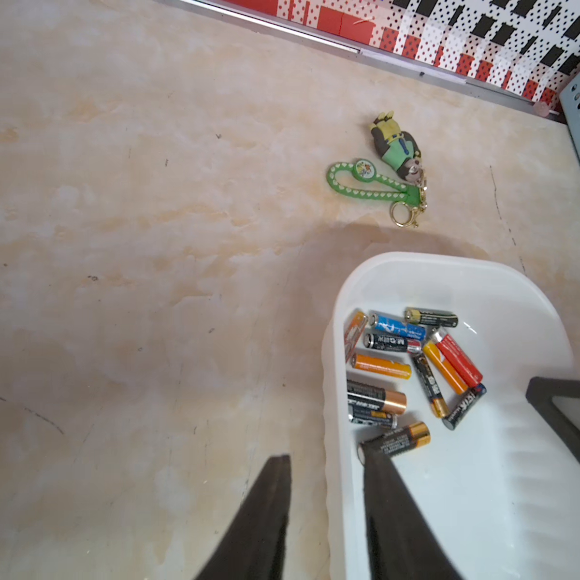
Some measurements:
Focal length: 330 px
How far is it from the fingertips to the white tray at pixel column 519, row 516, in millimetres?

208 millimetres

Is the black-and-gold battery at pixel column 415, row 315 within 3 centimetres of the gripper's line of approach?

no

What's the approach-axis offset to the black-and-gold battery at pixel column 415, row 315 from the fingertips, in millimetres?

152 millimetres

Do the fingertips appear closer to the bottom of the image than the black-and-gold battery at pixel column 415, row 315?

yes

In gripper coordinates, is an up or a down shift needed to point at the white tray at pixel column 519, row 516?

down

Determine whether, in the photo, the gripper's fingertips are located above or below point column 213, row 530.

above

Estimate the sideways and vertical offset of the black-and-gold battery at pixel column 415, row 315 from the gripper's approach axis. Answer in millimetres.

70 millimetres to the right and 43 millimetres down

